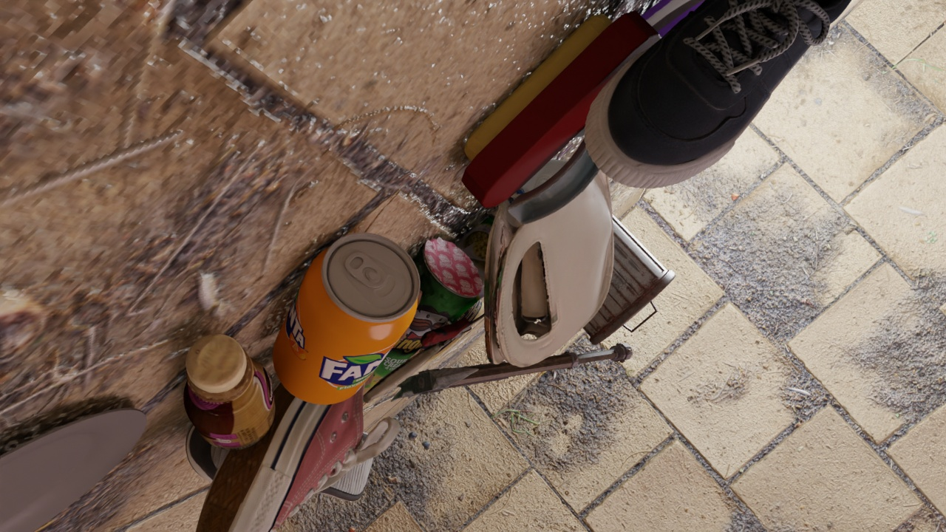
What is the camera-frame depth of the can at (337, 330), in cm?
49.7
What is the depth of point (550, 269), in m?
0.629
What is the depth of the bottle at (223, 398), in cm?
46.1
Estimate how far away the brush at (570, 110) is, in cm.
49.9
